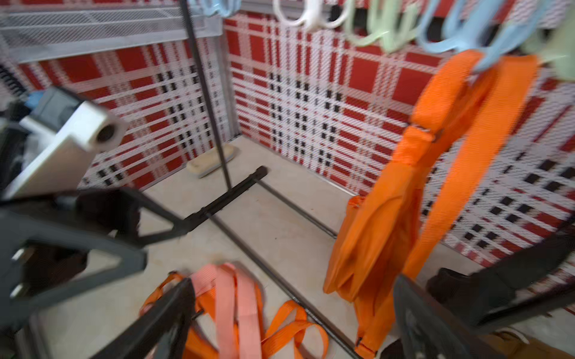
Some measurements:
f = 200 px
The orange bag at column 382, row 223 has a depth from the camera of 237 mm.
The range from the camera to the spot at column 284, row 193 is 673 mm.
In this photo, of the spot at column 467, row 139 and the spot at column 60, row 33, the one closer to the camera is the spot at column 467, row 139.
